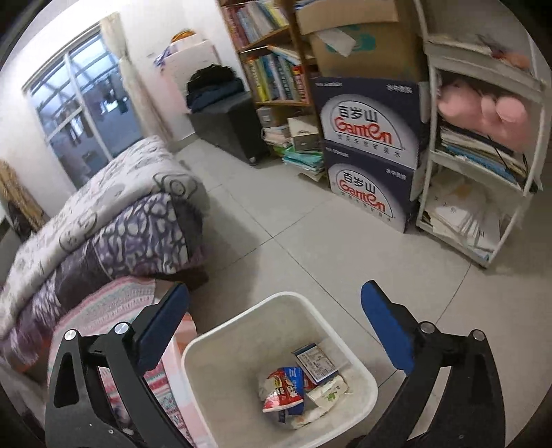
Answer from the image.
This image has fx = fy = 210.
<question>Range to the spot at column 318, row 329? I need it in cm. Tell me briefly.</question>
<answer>29.9 centimetres, roughly.</answer>
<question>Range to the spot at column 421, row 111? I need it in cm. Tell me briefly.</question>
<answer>34.9 centimetres, roughly.</answer>
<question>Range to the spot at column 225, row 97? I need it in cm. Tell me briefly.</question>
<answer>143.5 centimetres, roughly.</answer>
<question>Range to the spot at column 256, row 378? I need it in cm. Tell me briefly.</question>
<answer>40.1 centimetres, roughly.</answer>
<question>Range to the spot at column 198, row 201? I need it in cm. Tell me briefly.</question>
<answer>62.6 centimetres, roughly.</answer>
